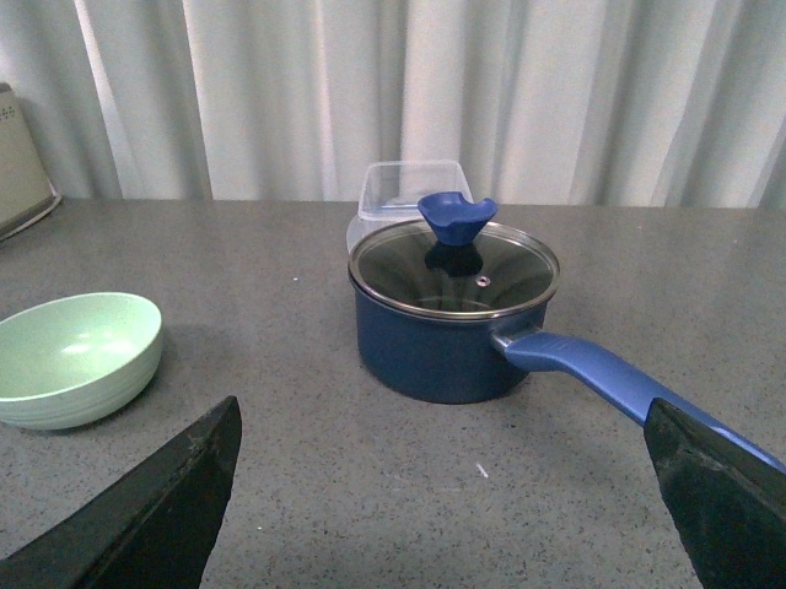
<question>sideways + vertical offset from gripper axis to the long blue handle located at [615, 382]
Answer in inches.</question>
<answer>Right 4.2 inches, then down 3.7 inches.</answer>
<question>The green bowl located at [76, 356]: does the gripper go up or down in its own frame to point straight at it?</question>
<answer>Down.</answer>
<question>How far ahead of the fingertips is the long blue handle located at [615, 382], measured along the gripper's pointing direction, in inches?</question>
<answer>4.8 inches.</answer>
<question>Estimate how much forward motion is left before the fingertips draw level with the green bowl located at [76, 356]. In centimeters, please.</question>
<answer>25.1 centimeters.</answer>
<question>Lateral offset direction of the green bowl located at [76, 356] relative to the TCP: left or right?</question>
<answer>Left.</answer>
